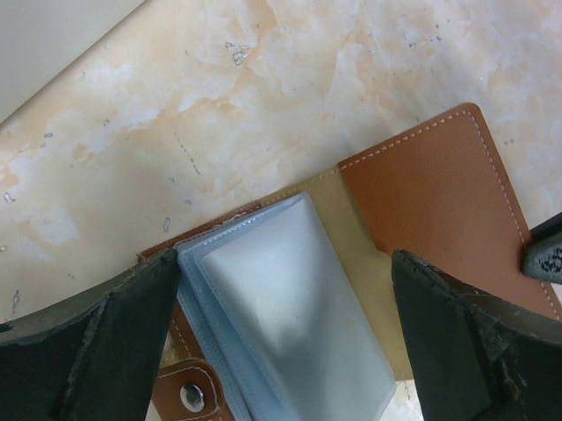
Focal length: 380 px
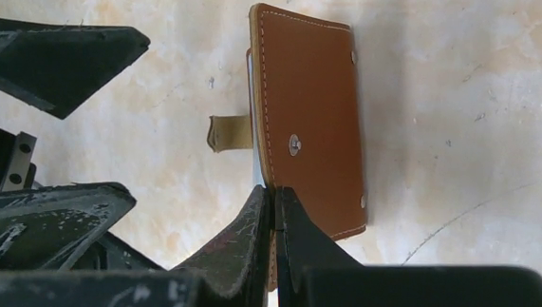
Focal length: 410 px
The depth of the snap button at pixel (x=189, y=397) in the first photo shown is 14 cm.
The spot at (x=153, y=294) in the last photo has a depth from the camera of 3 cm.
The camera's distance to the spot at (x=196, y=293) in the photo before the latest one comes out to 14 cm.
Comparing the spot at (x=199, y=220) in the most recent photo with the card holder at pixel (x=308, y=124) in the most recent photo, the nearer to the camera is the card holder at pixel (x=308, y=124) in the most recent photo.
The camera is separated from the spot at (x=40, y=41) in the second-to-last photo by 15 cm.
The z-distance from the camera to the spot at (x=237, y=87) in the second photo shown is 27 cm.
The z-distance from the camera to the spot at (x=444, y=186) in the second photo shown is 19 cm.
